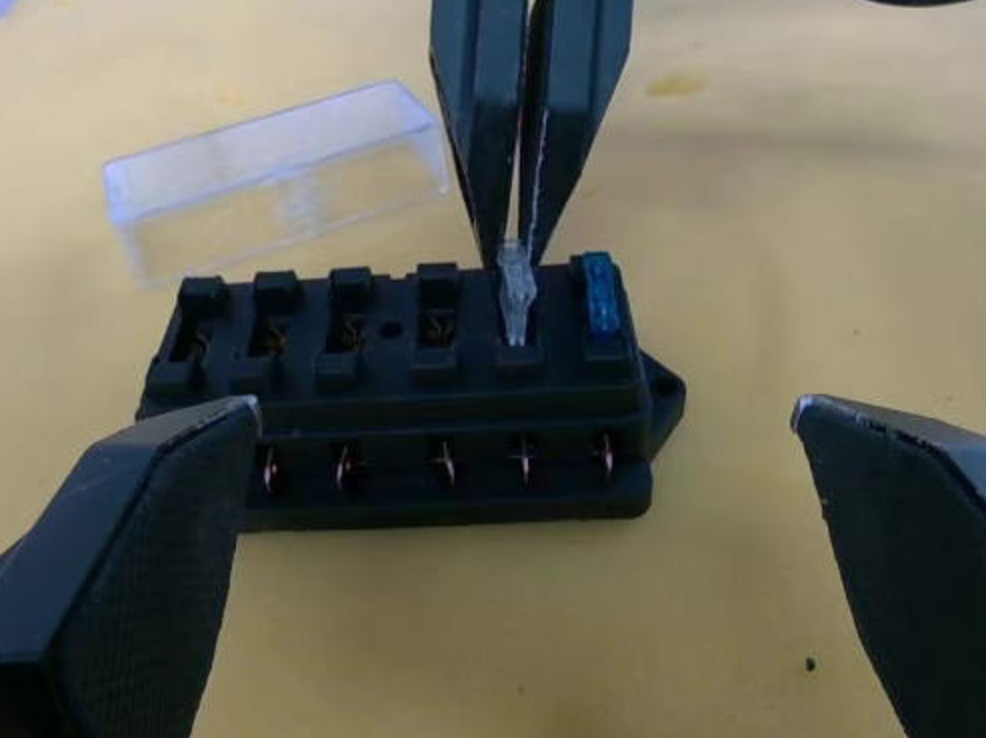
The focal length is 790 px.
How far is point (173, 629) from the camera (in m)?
0.074
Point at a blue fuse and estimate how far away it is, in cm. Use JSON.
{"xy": [599, 267], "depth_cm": 14.3}
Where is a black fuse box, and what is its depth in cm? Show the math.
Location: (407, 417)
Opposite edges: (140, 406), (682, 382)
Size in pixels = √((682 - 140)² + (406 - 382)²) = 543 px
Physical size ≈ 10.2 cm
Depth = focal length · physical size / size in pixels = 790 · 10.2 / 543 = 14.8 cm
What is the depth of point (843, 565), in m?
0.092
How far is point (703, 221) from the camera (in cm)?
20.3
